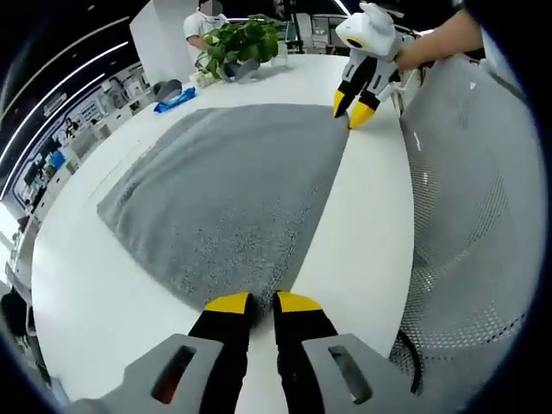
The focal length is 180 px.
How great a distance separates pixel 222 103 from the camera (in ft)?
1.326

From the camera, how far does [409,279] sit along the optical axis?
4.25 inches

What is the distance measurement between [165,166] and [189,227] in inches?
5.92

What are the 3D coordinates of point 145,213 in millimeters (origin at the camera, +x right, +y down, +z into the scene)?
(-161, 5, 195)

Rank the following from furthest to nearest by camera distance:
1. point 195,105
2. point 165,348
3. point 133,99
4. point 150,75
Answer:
1. point 150,75
2. point 133,99
3. point 195,105
4. point 165,348

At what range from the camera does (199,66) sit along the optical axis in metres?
0.544

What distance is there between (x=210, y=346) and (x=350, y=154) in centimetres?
23.1

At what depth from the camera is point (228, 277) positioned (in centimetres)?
13.3

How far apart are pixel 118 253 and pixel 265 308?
0.194 metres

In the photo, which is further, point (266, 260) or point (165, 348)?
point (266, 260)

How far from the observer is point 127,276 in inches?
5.73

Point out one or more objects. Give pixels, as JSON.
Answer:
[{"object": "white table", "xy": [103, 294]}, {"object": "potted plant", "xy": [242, 43]}, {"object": "mesh-backed chair", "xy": [469, 216]}]

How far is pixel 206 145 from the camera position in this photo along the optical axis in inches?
10.45

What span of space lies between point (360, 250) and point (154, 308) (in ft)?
0.614

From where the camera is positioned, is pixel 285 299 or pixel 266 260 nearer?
pixel 285 299

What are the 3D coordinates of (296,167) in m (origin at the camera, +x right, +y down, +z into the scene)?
(0.028, -0.047, 0.199)

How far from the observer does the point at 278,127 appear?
0.265m

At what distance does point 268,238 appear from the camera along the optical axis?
0.493ft
